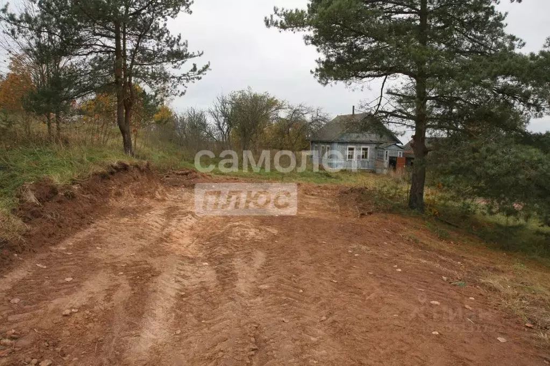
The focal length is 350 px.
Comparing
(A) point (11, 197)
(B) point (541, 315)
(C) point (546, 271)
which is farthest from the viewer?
(C) point (546, 271)

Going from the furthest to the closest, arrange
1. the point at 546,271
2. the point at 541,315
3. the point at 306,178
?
the point at 306,178
the point at 546,271
the point at 541,315

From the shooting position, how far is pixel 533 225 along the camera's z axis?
12586 millimetres

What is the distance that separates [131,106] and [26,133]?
4819 millimetres

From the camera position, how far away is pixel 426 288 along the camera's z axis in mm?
4707

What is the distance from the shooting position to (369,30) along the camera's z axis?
9.40 metres

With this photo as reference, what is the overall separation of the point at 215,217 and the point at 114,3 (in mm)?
6921

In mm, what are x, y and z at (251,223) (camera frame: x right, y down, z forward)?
(-542, 930, 7953)

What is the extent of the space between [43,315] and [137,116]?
12.1 meters

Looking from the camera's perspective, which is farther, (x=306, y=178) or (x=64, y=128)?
(x=306, y=178)

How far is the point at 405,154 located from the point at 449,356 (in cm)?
3426

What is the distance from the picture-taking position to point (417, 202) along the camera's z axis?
36.8ft

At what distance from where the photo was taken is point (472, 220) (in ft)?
38.5

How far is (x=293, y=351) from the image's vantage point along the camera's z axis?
10.6 ft

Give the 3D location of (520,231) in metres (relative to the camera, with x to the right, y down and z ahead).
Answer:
(7.73, 1.53, 10.92)

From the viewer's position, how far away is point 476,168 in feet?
25.4

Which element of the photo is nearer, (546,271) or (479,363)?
(479,363)

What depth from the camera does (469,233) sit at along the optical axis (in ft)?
33.3

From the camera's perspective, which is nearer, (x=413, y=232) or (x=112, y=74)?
(x=413, y=232)

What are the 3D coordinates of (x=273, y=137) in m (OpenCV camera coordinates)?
(-0.12, -3.38, 25.56)

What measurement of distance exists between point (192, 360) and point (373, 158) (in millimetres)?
30139

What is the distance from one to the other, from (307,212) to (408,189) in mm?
5603

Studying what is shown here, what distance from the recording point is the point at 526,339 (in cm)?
353
